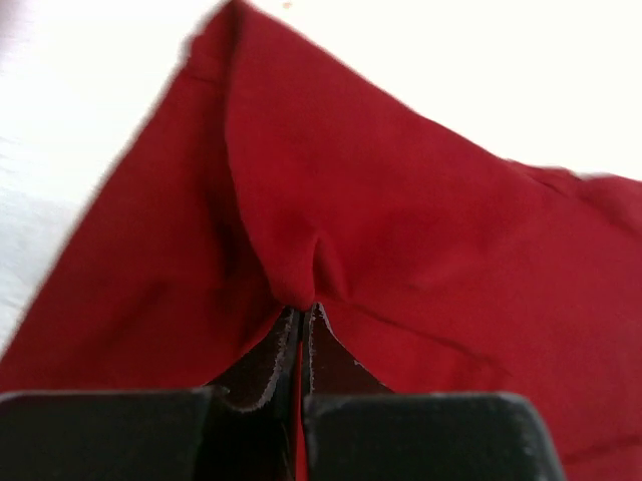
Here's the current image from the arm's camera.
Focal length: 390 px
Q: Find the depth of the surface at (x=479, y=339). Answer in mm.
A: Maybe 245 millimetres.
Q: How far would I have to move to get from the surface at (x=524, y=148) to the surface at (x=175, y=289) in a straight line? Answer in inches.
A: Roughly 8.9 inches in a straight line.
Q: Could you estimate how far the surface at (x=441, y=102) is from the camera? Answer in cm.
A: The surface at (x=441, y=102) sits about 21.8 centimetres away.
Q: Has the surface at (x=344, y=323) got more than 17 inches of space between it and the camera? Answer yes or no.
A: No.
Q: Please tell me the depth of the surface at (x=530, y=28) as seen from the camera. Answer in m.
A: Close to 0.244 metres.
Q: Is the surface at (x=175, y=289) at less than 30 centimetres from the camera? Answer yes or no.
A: Yes.
